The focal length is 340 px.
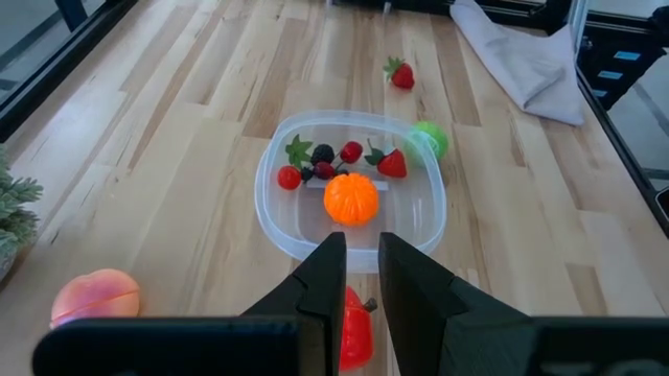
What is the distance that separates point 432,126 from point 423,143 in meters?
0.033

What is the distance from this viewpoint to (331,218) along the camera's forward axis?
33.7 cm

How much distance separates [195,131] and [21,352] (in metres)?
0.245

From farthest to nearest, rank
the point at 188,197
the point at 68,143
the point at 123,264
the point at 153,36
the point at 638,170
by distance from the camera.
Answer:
the point at 153,36 → the point at 638,170 → the point at 68,143 → the point at 188,197 → the point at 123,264

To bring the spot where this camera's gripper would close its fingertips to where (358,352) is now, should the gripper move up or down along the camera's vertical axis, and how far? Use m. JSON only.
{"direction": "down", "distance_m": 0.097}

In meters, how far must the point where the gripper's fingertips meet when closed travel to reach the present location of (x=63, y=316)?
0.242

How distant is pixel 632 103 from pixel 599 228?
249.5 centimetres

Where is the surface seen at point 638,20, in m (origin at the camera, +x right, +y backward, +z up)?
(0.587, -0.655, 0.335)

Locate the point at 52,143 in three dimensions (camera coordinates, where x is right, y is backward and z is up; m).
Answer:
(-0.303, -0.356, 0.051)

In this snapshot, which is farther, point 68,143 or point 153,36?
point 153,36

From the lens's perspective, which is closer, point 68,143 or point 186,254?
point 186,254

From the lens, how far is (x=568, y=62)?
0.537 meters

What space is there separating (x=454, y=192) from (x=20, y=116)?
19.07 inches

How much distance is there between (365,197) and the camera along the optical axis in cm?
31.4

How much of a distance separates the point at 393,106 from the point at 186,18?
1.182 ft

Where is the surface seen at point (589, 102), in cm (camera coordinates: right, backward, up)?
(37.4, -49.7, 13.2)

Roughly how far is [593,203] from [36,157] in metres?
0.606

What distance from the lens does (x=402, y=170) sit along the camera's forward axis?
365mm

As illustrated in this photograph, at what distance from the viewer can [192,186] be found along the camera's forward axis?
34.2 cm

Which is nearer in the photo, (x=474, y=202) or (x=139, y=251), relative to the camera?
(x=139, y=251)

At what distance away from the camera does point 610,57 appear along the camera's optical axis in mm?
665

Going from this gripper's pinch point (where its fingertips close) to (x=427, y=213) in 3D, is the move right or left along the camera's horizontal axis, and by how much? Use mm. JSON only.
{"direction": "right", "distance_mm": 82}

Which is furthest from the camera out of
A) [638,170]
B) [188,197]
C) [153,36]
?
[153,36]

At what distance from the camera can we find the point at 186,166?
35.6cm

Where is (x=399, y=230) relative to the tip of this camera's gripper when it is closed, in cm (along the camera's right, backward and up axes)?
(5.2, -22.7, -1.9)

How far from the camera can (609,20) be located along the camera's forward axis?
64.4 centimetres

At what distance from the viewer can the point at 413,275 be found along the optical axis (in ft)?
0.248
